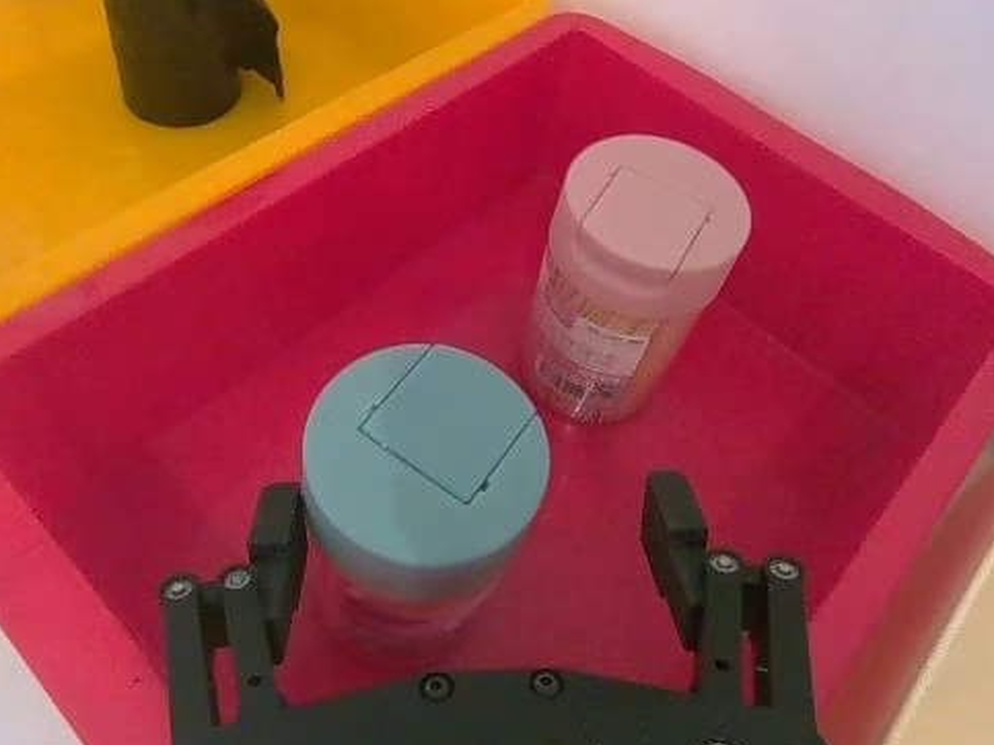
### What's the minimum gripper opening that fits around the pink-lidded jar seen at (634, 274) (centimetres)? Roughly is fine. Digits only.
4

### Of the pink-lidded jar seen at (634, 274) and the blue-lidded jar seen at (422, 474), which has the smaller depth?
blue-lidded jar

